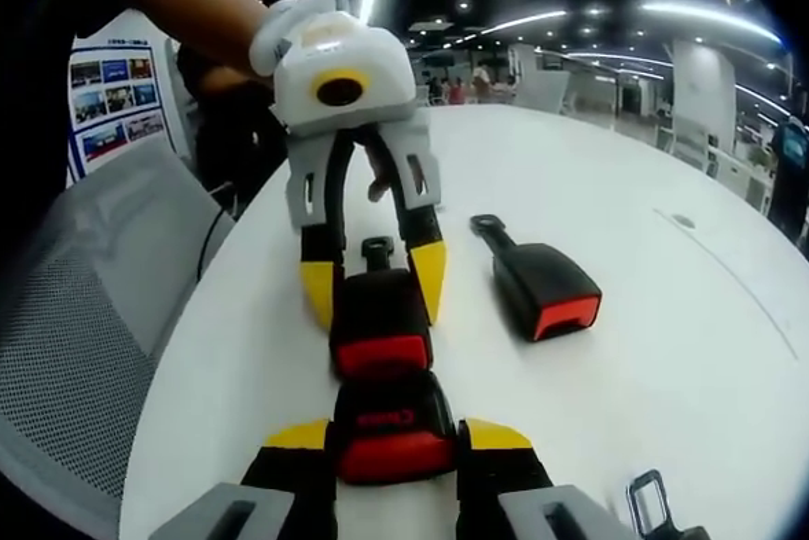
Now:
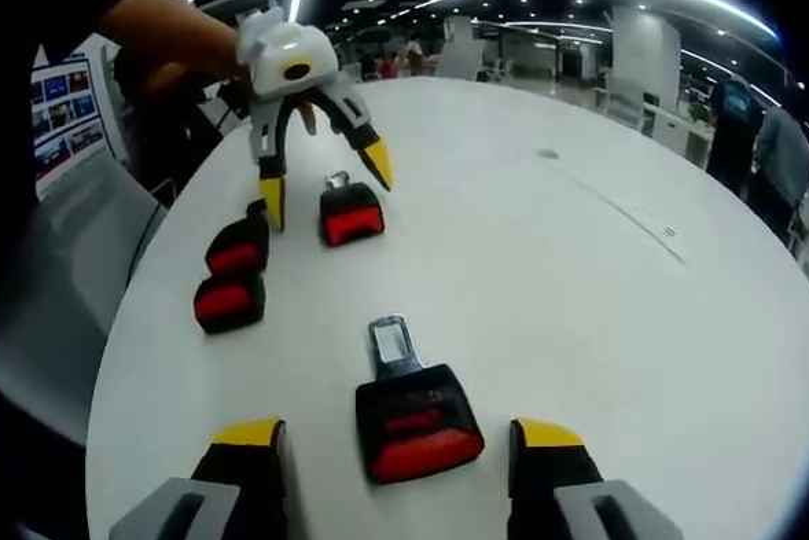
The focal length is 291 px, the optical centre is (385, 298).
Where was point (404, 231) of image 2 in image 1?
[618, 333]
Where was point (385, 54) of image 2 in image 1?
[450, 79]
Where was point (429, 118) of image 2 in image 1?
[548, 157]
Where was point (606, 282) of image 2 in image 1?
out of view
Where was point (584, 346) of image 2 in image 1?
out of view
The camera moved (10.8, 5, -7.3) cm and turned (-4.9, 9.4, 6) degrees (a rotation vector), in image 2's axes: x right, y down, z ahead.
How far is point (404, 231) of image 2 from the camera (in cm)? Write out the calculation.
In image 1: (618, 333)
Lens distortion: too large to triangulate
Depth by eye ≈ 23.6 cm
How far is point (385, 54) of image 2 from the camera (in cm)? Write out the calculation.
In image 1: (450, 79)
Lens distortion: too large to triangulate
Depth by eye ≈ 405.6 cm
